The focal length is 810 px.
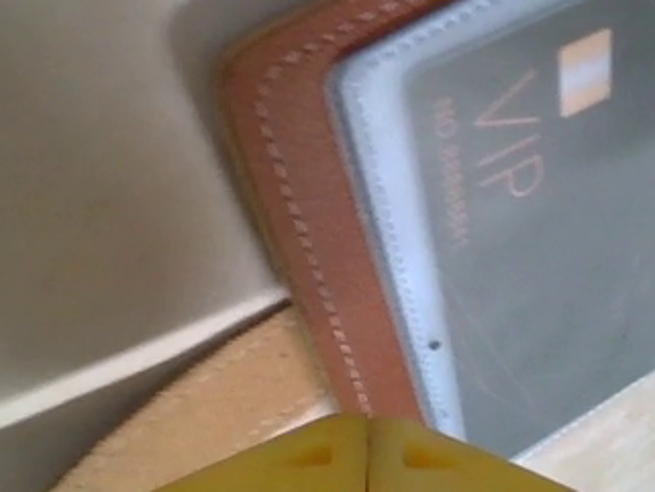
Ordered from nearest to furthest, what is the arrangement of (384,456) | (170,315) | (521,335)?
(384,456)
(170,315)
(521,335)

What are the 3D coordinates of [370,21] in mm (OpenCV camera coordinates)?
(5, -25, 87)

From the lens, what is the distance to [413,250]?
0.107 meters

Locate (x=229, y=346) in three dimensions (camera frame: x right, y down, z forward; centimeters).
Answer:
(-1.3, 1.3, 11.0)

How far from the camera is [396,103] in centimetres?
9.2

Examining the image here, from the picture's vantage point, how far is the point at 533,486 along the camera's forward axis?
0.075 meters

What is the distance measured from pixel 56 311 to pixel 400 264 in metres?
0.043

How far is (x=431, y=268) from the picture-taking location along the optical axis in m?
0.110

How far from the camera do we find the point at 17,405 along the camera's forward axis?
10.0 cm

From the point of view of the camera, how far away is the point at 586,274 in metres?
0.126

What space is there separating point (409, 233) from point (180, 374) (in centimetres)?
3.6

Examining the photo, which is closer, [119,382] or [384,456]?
[384,456]

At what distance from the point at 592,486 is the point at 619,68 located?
124mm

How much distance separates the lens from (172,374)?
110mm

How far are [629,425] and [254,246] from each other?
0.123m

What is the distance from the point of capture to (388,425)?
0.293 feet

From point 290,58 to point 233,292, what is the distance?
3.5 centimetres

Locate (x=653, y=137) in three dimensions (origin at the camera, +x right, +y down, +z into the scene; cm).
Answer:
(4.9, -1.6, 11.7)

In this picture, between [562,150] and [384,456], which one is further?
[562,150]

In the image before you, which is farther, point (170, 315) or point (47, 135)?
point (170, 315)

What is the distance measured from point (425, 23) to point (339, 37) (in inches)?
0.41

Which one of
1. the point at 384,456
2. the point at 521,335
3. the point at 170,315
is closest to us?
the point at 384,456

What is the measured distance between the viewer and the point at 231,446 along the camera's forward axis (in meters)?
0.121
